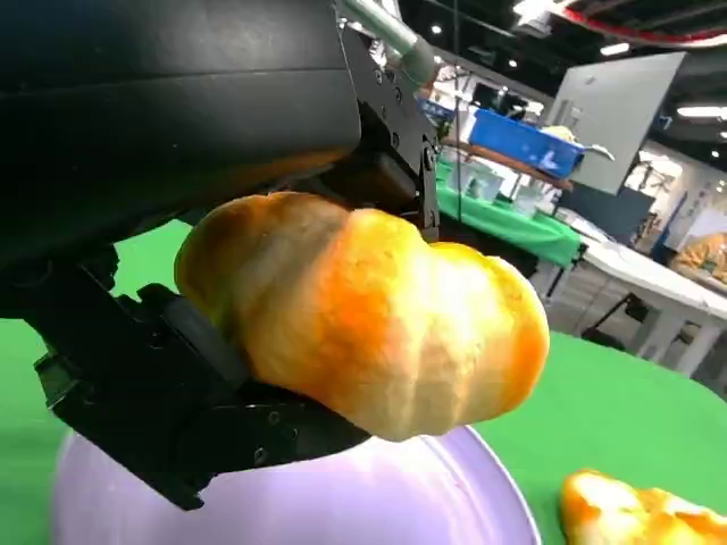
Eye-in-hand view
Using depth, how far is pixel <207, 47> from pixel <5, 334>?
~23.7 cm
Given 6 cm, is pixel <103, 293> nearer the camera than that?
No
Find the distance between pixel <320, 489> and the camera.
Its depth is about 19.9 cm.
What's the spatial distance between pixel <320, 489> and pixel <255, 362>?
Around 12.9 cm.
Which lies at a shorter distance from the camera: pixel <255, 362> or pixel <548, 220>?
Pixel <255, 362> is closer to the camera.
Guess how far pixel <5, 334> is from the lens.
22.4 cm.
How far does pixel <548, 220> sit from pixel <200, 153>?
97.1 cm or so.
